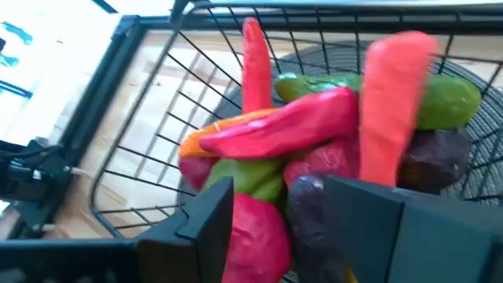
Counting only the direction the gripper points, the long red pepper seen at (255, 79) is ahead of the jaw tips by 15.4 centimetres.
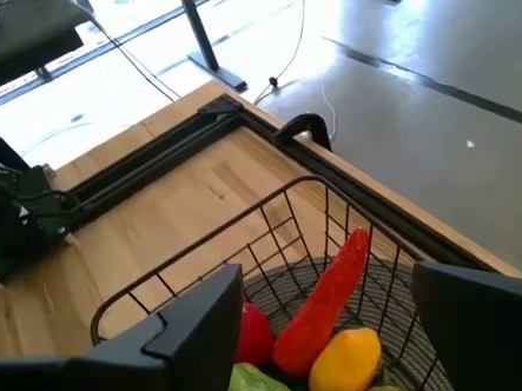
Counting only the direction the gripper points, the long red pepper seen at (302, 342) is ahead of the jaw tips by 16.8 centimetres.
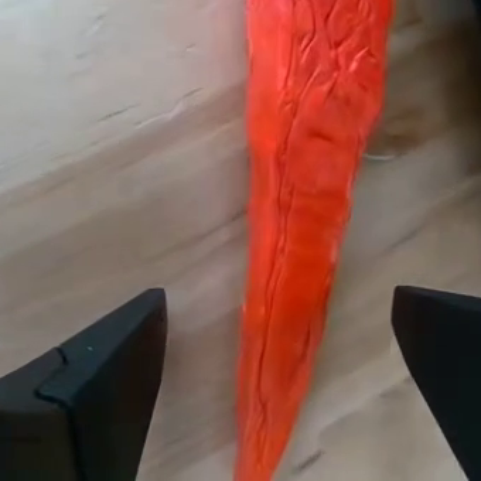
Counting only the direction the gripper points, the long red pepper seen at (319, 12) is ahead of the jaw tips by 1.8 centimetres.
